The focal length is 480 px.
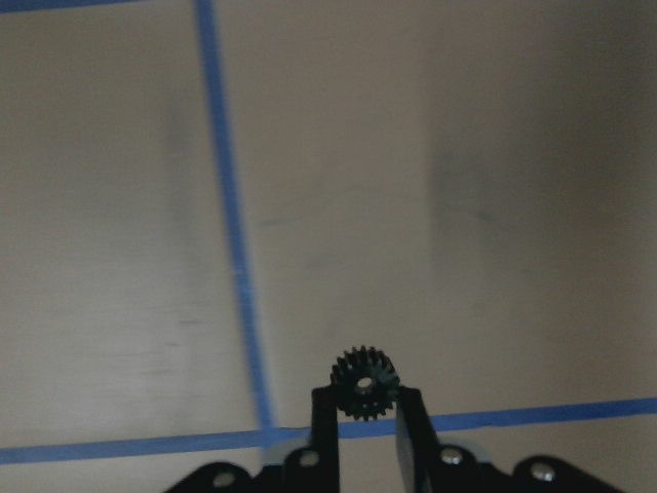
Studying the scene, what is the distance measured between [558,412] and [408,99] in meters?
0.190

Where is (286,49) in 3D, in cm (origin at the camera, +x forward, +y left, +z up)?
(23.5, 2.2, 9.7)

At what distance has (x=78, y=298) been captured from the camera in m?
0.253

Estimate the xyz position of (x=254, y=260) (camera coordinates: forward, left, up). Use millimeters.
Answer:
(251, 40, -7)

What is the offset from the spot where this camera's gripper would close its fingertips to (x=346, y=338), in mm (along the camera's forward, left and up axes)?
(98, 3, 8)

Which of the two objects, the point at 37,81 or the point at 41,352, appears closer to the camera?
the point at 37,81

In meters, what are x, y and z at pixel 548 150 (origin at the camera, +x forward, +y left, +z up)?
(0.243, -0.111, 0.049)

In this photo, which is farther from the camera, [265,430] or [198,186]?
[265,430]

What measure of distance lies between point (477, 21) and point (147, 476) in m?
0.300

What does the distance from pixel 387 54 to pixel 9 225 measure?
21.2 cm

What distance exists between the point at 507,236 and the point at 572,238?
0.034m

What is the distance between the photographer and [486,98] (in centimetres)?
23.9

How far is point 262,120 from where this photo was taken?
0.788 ft

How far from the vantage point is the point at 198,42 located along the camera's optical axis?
0.234 m

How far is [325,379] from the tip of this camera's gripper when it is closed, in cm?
10.3

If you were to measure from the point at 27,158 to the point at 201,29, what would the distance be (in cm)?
11.1

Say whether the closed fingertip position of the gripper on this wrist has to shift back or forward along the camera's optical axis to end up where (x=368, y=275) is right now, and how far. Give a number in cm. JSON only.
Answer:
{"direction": "forward", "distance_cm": 9.2}

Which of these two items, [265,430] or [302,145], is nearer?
[302,145]

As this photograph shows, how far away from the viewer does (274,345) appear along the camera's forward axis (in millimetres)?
258

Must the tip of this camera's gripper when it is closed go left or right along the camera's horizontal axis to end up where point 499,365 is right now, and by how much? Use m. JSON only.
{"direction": "right", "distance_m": 0.080}

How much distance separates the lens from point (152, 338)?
25.7 centimetres

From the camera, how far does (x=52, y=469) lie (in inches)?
10.57

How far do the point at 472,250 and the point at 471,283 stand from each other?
1.8 cm

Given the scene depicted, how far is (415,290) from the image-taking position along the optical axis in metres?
0.254

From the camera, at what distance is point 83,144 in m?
0.241
